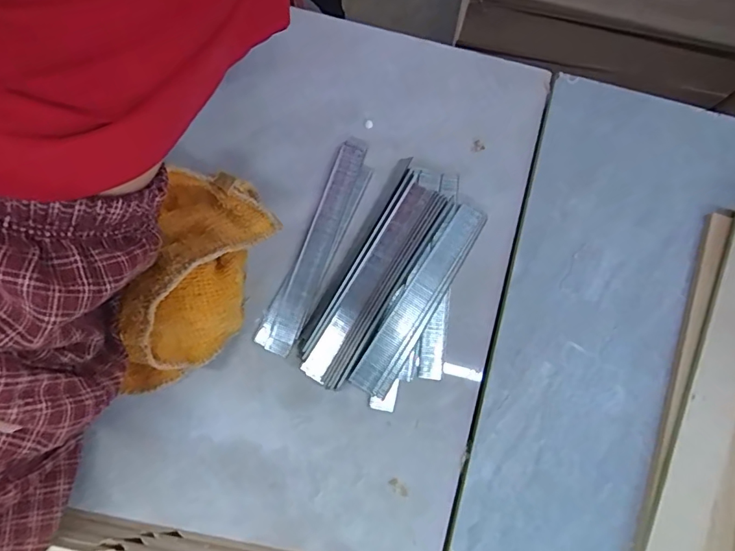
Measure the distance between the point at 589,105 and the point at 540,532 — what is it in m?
0.236

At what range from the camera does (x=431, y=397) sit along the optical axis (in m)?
0.256

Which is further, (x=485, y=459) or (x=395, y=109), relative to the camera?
(x=395, y=109)

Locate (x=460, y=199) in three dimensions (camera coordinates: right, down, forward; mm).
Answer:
(53, -43, 268)

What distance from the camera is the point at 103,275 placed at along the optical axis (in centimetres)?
17.5

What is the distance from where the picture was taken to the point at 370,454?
0.249 meters

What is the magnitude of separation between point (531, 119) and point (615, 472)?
200 mm

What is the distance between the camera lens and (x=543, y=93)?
0.921 ft

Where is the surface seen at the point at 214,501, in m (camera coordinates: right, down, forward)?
(-0.079, 0.117, 0.247)

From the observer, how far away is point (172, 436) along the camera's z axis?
255 mm

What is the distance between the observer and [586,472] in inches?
9.53

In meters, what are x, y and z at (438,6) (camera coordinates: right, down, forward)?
(0.163, -0.613, 1.072)

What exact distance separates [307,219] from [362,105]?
0.077 m

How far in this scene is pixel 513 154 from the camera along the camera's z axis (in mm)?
273

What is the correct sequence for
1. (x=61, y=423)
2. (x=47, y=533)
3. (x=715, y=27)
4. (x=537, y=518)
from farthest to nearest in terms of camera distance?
(x=715, y=27) → (x=537, y=518) → (x=47, y=533) → (x=61, y=423)

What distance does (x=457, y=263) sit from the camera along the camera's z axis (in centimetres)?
26.0

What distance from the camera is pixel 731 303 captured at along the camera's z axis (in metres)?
0.249

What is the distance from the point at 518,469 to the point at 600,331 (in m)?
0.086

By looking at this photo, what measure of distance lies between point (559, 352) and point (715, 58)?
36.1 cm

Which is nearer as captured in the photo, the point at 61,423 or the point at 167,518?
the point at 61,423

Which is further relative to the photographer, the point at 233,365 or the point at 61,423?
the point at 233,365

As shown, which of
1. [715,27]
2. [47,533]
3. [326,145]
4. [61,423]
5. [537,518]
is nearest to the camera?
[61,423]

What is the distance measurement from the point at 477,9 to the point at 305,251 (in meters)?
0.313
